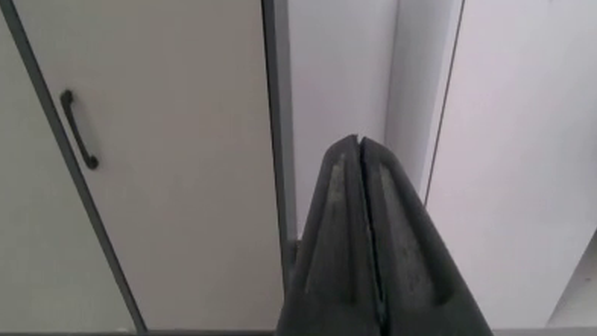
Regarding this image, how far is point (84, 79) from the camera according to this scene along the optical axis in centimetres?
52.2

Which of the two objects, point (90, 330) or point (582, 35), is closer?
point (582, 35)

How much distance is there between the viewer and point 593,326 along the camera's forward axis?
31.87 inches

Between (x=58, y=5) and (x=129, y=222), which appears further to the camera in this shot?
(x=129, y=222)

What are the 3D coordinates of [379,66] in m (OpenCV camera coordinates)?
(0.129, -0.163, 0.795)

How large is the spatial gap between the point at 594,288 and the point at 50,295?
89.6 cm

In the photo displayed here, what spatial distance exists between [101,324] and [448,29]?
673mm

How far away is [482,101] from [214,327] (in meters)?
0.542

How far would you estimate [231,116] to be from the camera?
0.551m

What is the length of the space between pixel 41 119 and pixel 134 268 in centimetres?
25.6

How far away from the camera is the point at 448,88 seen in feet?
1.756

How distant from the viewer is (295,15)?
0.743m

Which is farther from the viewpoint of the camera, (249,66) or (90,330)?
(90,330)

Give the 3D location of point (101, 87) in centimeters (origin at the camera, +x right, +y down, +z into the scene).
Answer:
(-20.5, -8.4, 52.8)

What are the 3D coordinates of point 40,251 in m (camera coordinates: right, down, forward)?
(-0.349, 0.113, 0.684)

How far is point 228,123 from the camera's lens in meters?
0.557

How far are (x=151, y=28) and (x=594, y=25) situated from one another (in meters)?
0.437

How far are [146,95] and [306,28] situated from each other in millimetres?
311

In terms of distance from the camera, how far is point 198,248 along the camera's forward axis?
687 millimetres

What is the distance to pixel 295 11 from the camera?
2.420 ft

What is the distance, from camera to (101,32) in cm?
49.1
